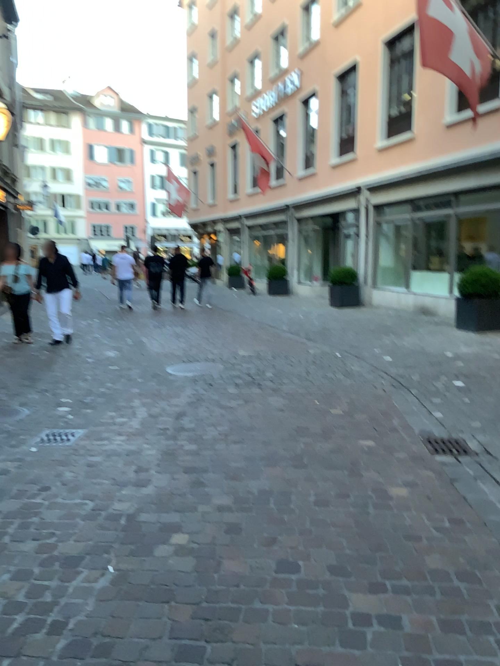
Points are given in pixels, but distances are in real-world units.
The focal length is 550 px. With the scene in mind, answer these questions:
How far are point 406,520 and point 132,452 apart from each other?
186 cm

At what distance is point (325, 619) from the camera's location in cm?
198

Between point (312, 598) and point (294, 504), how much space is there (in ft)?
2.82

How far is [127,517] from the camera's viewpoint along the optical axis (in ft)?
9.23

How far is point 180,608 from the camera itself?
81.2 inches

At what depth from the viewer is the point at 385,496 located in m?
3.10

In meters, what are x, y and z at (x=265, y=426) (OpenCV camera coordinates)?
(0.13, 0.78, 4.29)

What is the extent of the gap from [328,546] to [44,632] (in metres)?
1.25

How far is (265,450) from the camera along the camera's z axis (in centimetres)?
383

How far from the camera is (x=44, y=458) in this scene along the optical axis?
12.3 feet

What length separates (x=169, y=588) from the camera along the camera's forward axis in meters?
2.21

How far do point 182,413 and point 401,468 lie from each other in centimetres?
188

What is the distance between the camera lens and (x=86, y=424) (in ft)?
14.7

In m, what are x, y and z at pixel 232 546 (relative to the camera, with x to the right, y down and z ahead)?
(-0.08, 1.02, 2.55)

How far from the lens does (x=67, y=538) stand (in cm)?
262

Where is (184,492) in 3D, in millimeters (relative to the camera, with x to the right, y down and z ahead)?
(-362, 940, 3131)

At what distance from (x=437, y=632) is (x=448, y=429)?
2567mm
